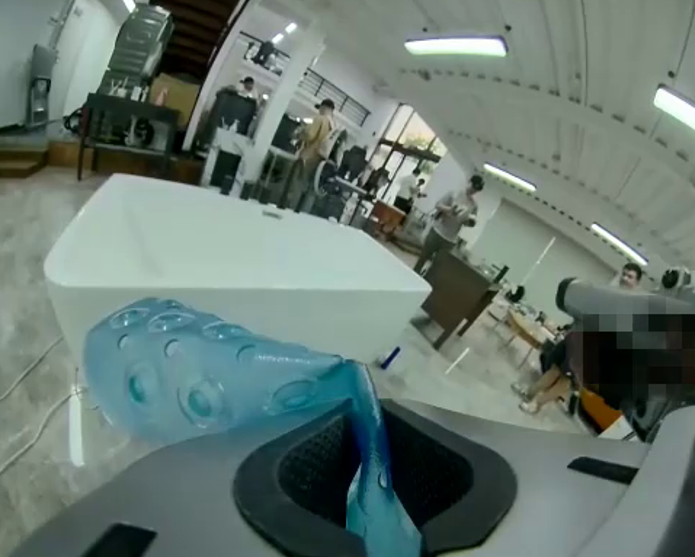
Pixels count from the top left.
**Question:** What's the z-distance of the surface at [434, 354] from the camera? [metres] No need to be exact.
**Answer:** About 1.8m

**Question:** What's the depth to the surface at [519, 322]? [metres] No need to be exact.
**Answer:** About 2.4m

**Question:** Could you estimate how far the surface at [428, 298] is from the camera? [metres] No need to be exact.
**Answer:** About 1.9m

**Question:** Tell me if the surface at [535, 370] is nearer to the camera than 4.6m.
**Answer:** Yes

